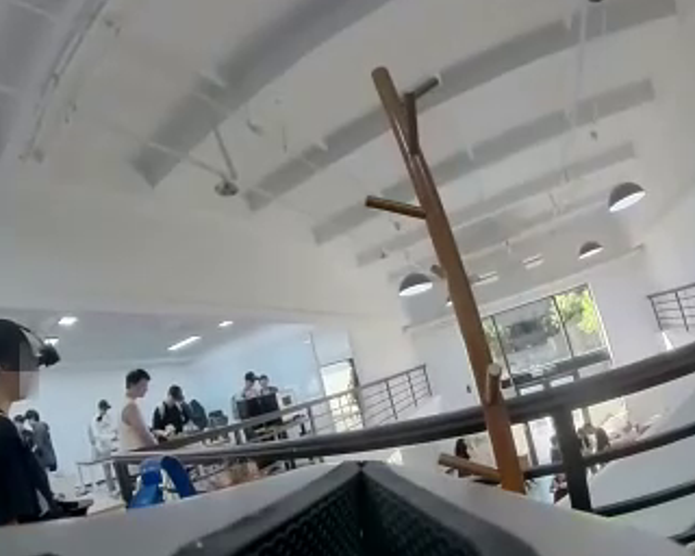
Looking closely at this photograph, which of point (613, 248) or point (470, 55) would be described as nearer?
point (470, 55)

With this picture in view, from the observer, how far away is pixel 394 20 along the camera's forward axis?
241.2 centimetres

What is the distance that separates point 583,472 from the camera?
28.06 inches

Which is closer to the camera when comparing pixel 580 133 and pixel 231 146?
pixel 231 146

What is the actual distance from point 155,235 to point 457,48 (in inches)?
152.38

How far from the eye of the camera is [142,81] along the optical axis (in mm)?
2210

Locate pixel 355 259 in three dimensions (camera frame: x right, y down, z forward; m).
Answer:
(0.145, -0.362, 6.361)

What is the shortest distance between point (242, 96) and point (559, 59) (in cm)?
334.0

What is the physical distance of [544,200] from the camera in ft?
17.440

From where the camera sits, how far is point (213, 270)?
4208 millimetres

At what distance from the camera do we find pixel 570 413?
0.767 meters

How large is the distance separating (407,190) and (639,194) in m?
3.199

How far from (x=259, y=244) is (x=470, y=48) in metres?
3.672

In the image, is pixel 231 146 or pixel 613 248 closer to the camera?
pixel 231 146

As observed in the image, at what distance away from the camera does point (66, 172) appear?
265.3cm

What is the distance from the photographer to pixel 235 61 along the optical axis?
7.871 ft

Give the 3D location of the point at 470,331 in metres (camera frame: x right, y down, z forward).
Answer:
(0.170, 0.072, 0.431)

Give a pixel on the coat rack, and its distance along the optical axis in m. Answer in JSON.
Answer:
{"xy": [457, 281], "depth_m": 0.448}
